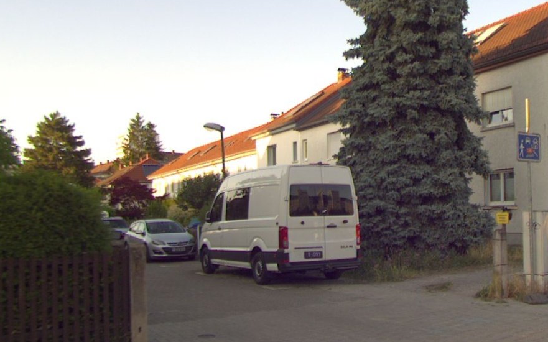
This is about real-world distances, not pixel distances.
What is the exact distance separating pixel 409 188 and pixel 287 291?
519 cm

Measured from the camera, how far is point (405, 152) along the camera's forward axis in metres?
15.9

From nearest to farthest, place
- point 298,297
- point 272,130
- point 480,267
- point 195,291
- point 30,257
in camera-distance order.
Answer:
point 30,257 → point 298,297 → point 195,291 → point 480,267 → point 272,130

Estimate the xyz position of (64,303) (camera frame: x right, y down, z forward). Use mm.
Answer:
(-2062, 1275, 6391)

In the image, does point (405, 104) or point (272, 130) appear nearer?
point (405, 104)

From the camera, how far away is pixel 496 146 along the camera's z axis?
1990 centimetres

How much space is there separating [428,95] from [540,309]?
8.31 meters

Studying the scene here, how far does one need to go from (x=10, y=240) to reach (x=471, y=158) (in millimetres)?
12484

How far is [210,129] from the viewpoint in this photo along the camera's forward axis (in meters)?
21.6

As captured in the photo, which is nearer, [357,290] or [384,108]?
[357,290]

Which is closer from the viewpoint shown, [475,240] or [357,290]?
[357,290]

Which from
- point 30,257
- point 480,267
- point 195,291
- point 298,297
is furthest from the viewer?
point 480,267

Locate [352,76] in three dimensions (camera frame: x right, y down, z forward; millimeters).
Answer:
(2235, -2530, 17177)

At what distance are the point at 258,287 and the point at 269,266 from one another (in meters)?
0.52

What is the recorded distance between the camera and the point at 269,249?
43.2 feet

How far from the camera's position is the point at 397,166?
15.8 meters

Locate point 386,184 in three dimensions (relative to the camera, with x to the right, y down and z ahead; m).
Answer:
(2.97, 0.34, 15.94)

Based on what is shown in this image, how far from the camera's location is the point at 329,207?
511 inches

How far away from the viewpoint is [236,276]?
15.2 m

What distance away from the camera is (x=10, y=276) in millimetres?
6161

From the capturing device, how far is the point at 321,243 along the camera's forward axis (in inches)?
504

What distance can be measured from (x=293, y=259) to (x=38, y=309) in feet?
22.6

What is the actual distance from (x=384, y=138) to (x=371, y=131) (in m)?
0.94
